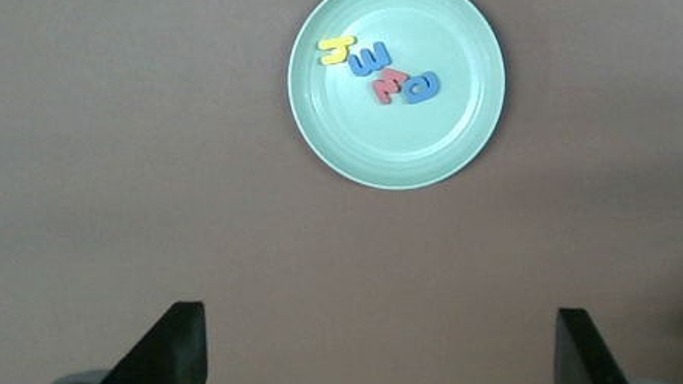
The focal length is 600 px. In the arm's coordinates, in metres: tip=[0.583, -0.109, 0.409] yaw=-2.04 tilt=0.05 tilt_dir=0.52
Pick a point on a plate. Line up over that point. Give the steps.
Plate: at (409, 140)
Going straight down, the gripper lands at: (425, 151)
Gap right in the image ≈ -0.017 m
Gap up in the image ≈ 0.011 m
Image right, in the arm's axes = (cos(yaw), sin(yaw)) = (cos(-2.04), sin(-2.04)) = (-0.452, -0.892)
Image up, in the arm's axes = (-sin(yaw), cos(yaw)) = (0.892, -0.452)
Move = gap right × image right + gap up × image up = -0.017 × (-0.452, -0.892) + 0.011 × (0.892, -0.452) = (0.017, 0.010) m
Goal = tip + move = (0.583, -0.109) + (0.017, 0.010) = (0.600, -0.099) m
Distance to move = √(0.017² + 0.010²) = 0.01972 m
Lined up already (within 0.02 m)? 0.01972 < 0.02, so yes
